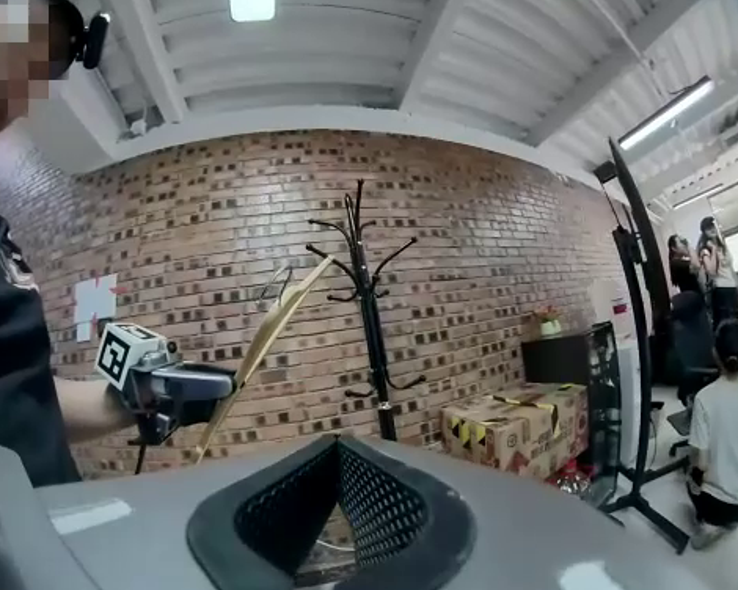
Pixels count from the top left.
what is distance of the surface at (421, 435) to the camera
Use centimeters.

It's 99.4 cm away.

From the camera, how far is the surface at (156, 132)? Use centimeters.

The camera is 101.7 cm from the surface at (156, 132).

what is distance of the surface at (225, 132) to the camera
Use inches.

The camera is 44.5 in from the surface at (225, 132).

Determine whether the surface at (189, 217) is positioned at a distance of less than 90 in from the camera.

yes

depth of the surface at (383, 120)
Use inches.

Close to 57.2 in.

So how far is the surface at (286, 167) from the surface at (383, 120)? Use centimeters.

79.3 cm

